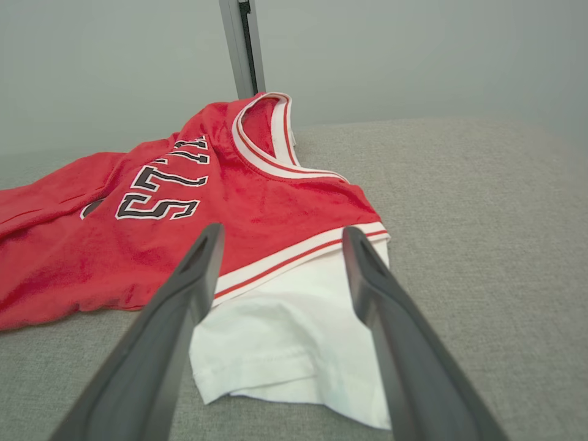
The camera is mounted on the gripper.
**Please report the distance between the lens and pixel (113, 105). Give it in cm. Leave out the unit.**
68.6

**Compared with pixel (320, 423), is pixel (190, 169) closer to the camera?**
No.

**How far is pixel (113, 105) from pixel (320, 423)? Give it in cm. Leave out the unit.**
78.5

**How far off is pixel (416, 204) from whoever took this picture? Give it in cm. Leave out the unit.**
26.2

**Compute the depth of pixel (167, 92) in camera coordinates. Give it in cm. Leave out the unit.**
66.3

**Depth reading at pixel (57, 157)? Give it in cm. Leave out the unit.**
41.8

**Next, the distance between pixel (57, 157) and pixel (167, 92). Give it in cm. Leave out the unit.**
32.0

**Work out how far pixel (7, 120) is from the camera's viewpoint. Give it in cm. Leave out the unit.**
72.3

